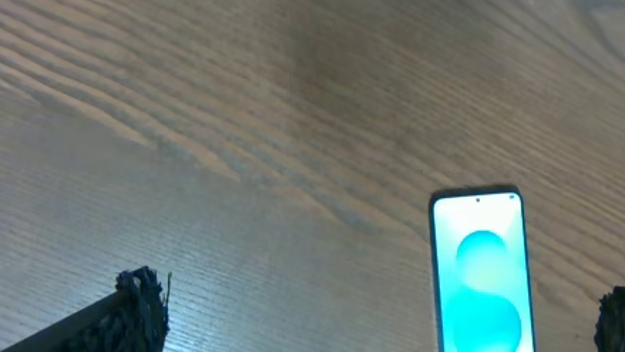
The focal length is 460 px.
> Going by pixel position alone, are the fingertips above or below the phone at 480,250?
below
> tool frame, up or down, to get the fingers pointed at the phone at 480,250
down
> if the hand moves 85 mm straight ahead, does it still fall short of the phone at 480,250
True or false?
true
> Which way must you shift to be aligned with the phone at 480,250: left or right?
right
